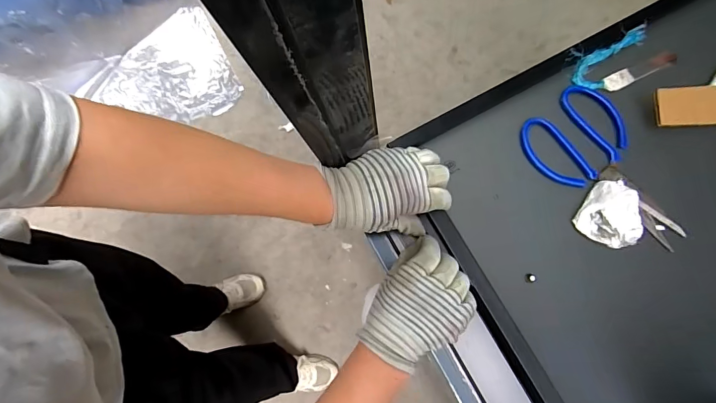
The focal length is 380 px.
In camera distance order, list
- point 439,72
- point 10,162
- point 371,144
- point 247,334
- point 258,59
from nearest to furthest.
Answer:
point 258,59 < point 10,162 < point 371,144 < point 247,334 < point 439,72

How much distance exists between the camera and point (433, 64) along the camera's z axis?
4.613ft

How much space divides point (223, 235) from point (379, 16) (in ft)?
3.507

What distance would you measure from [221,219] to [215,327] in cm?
36.1

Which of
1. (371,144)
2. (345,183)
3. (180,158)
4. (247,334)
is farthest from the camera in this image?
(247,334)

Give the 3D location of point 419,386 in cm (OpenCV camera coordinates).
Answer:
(20.6, 61.7, 126.5)

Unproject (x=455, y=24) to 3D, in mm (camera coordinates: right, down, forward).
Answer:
(397, -722, 1544)

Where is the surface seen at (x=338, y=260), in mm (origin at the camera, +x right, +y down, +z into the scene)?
(-65, 203, 1296)

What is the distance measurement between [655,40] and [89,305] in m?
0.759

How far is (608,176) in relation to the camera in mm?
417

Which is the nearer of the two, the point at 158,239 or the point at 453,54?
the point at 158,239

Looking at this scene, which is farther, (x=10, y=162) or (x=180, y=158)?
(x=180, y=158)

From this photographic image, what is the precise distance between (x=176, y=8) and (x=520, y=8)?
1345 millimetres

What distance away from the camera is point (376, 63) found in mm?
1493

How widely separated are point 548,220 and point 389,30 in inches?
53.13

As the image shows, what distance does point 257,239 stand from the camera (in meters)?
1.316

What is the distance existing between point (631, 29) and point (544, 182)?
213mm

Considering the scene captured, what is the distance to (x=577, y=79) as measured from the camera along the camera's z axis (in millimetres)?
447

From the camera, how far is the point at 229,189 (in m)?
0.299

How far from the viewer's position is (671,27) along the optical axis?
0.472m

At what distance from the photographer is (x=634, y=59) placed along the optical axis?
454 millimetres

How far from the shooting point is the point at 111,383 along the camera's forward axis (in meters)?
0.445

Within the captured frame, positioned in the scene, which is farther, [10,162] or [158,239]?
[158,239]
